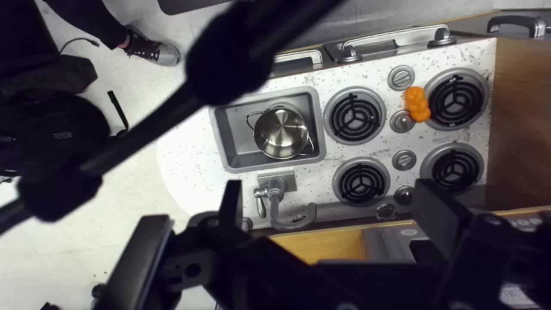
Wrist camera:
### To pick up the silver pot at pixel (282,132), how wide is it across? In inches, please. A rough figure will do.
around 5 inches

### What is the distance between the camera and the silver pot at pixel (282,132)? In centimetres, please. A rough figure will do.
around 75 centimetres

